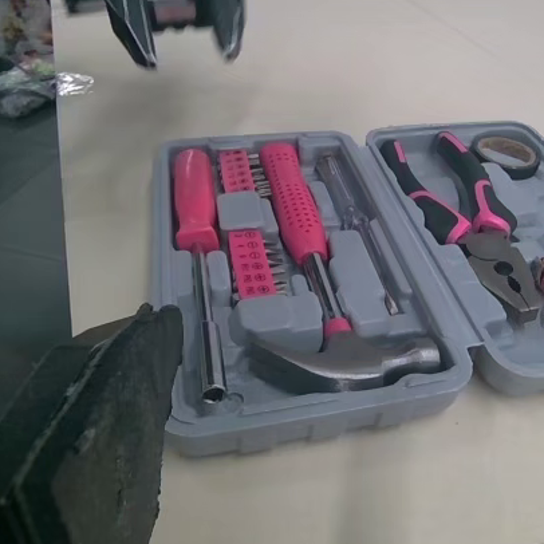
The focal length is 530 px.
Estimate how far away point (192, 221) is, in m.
0.252
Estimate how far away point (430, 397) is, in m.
0.192
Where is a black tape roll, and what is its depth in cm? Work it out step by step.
Location: (512, 156)
Endpoints: (478, 138), (536, 171)
Size in the image = sqrt((536 - 478)^2 + (171 - 138)^2) = 67 px
Actual size ≈ 4.4 cm
Depth = focal length * actual size / size in the image = 530 * 4.4 / 67 = 34.8 cm
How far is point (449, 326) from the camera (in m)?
0.216
